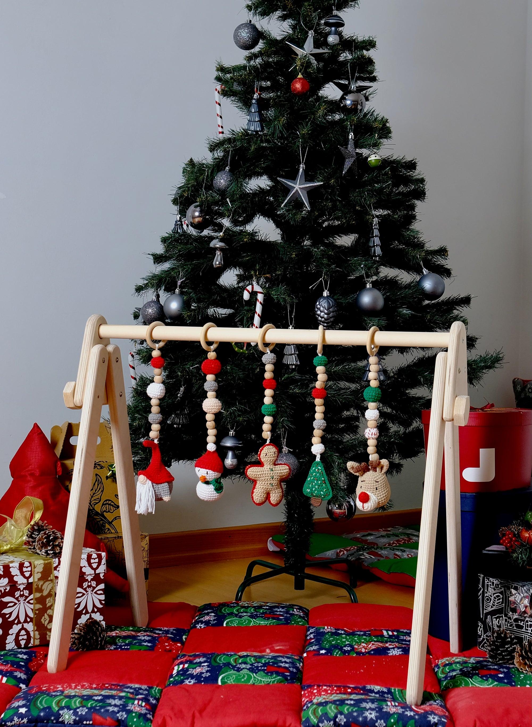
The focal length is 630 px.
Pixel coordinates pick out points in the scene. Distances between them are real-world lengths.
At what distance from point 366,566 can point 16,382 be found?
3.56 ft

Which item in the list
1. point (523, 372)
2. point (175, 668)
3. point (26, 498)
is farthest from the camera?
point (523, 372)

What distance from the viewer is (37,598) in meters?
1.17

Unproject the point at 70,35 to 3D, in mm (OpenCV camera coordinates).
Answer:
(-537, -902, 1724)

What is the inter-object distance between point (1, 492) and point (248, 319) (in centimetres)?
88

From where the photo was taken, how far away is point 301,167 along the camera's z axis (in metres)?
1.33

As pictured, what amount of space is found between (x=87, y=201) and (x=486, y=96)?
1.46 m

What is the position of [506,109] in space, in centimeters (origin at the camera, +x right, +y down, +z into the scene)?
(87, -92, 227)

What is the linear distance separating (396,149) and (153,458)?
1472mm

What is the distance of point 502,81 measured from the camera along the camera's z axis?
2.26 metres

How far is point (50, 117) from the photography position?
171 cm

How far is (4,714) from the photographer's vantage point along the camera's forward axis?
3.04 ft

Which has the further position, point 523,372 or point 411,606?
point 523,372

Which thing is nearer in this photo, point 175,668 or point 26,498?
point 175,668

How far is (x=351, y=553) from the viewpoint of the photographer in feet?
5.88

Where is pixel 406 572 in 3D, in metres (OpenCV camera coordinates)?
(0.37, 0.55, 1.66)

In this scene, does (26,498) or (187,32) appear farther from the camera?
(187,32)

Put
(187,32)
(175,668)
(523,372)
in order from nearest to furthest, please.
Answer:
(175,668)
(187,32)
(523,372)

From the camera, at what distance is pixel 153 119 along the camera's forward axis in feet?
5.96

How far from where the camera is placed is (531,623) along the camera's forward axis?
105 cm

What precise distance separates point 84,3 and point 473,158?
136cm

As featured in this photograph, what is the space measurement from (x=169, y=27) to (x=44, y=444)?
1245 millimetres

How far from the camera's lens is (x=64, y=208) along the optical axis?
1.74 meters
